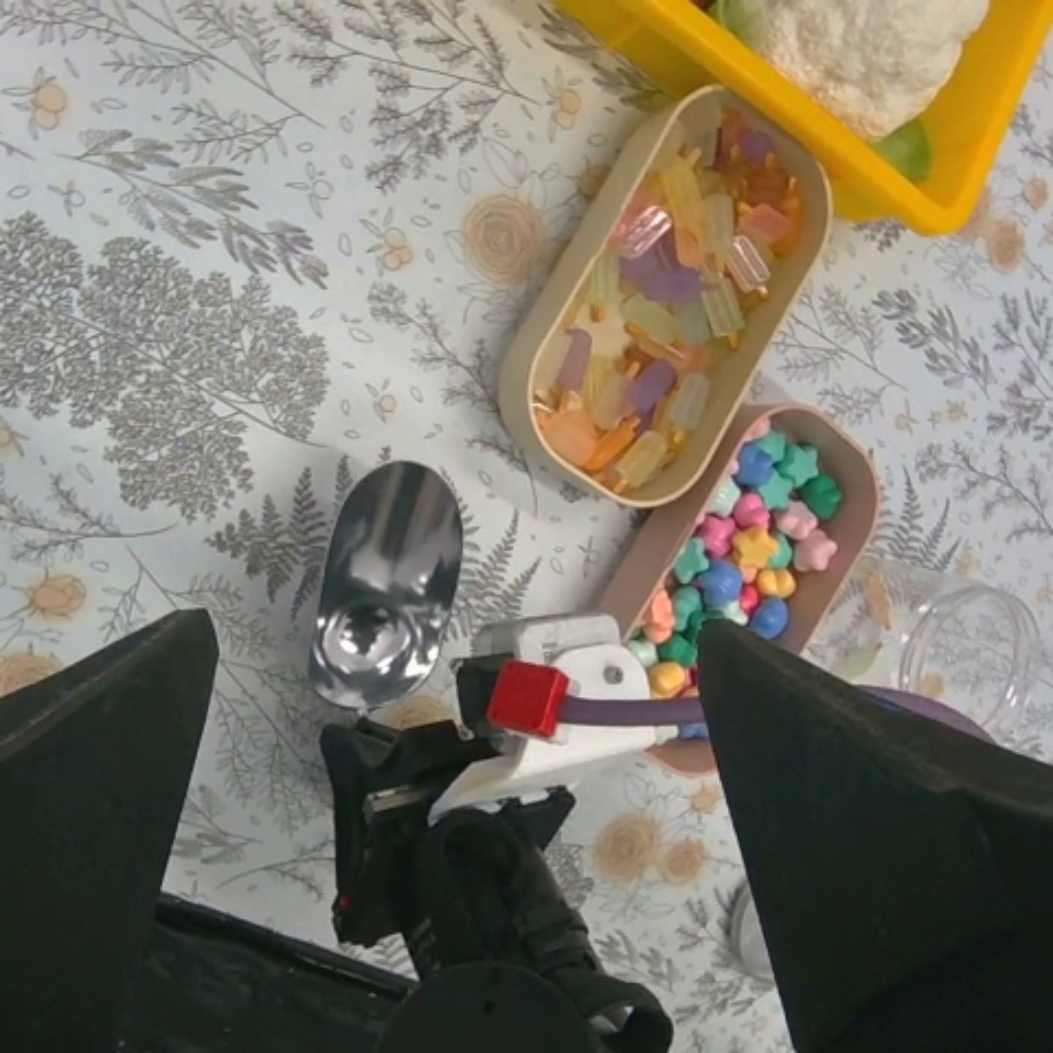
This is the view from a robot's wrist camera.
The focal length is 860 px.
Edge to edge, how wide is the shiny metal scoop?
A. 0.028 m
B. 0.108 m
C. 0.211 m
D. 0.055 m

D.

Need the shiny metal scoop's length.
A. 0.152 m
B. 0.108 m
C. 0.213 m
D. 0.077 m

B.

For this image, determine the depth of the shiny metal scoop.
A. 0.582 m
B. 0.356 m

B.

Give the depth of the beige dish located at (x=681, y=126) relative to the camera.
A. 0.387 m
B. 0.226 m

A.

